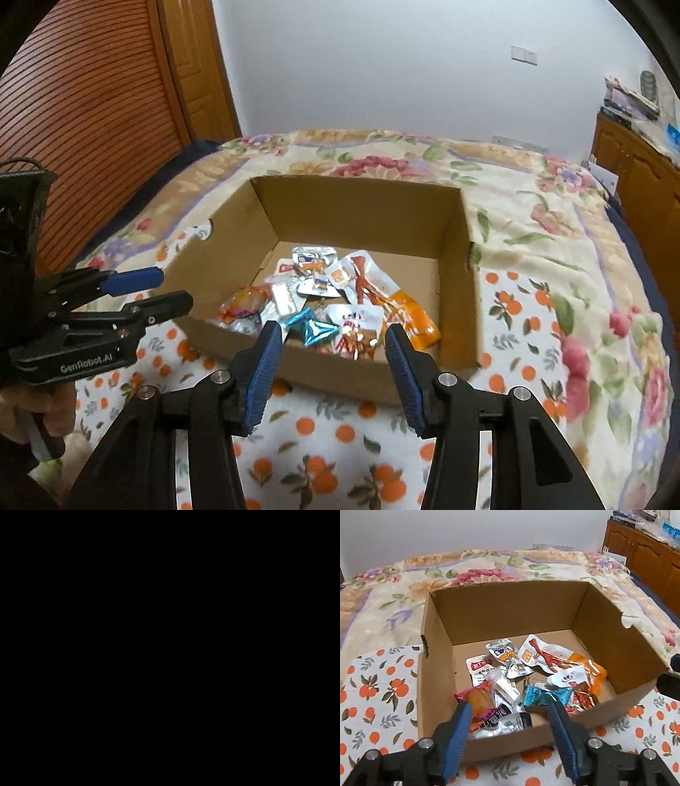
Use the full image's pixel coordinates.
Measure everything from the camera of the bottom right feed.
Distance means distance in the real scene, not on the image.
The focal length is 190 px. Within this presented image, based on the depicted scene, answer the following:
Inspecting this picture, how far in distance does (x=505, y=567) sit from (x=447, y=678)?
60.6 cm

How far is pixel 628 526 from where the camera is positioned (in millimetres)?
1232

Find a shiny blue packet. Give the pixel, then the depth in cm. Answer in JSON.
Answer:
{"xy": [546, 695], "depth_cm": 25.3}

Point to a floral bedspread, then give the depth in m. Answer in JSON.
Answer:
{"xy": [481, 568], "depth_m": 0.706}

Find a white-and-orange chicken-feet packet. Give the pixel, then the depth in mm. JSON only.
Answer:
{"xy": [553, 657], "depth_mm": 339}

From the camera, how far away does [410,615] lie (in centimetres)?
48.3

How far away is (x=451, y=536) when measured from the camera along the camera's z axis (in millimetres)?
1338

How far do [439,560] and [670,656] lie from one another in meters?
0.941

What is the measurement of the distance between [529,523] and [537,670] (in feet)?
5.081

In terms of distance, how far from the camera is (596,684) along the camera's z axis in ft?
1.034

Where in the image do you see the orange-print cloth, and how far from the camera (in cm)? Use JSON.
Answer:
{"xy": [381, 693], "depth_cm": 27.9}

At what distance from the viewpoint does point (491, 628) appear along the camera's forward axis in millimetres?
365

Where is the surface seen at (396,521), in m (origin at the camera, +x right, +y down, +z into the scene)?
(-0.904, -1.028, 1.078)

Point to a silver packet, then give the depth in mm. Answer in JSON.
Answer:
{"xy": [501, 649], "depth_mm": 333}

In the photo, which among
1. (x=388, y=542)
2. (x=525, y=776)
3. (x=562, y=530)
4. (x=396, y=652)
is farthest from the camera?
(x=562, y=530)

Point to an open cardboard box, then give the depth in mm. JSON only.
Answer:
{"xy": [438, 675], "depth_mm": 228}

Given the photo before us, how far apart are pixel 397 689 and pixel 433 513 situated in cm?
147.9

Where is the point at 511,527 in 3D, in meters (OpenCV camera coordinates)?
(0.009, -1.026, 1.402)

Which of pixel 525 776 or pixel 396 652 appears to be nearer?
pixel 525 776

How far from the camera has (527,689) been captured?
282mm

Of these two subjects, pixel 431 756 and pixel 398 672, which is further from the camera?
pixel 398 672

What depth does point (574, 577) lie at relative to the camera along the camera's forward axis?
0.717 m

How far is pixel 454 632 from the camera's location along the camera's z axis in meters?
0.347
